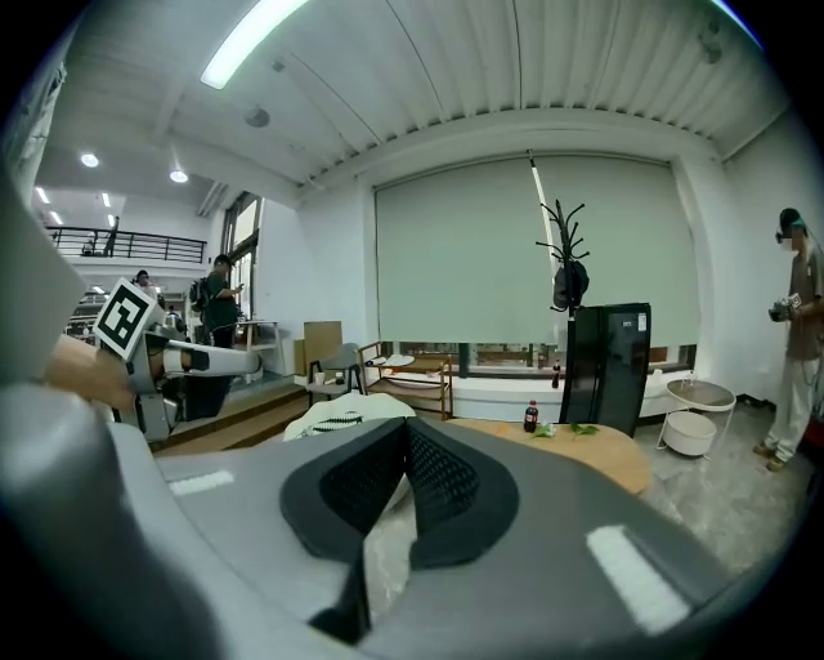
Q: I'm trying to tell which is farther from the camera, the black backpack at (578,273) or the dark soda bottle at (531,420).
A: the black backpack
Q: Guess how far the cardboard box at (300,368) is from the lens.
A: 2.29 m
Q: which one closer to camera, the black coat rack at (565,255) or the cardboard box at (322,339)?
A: the black coat rack
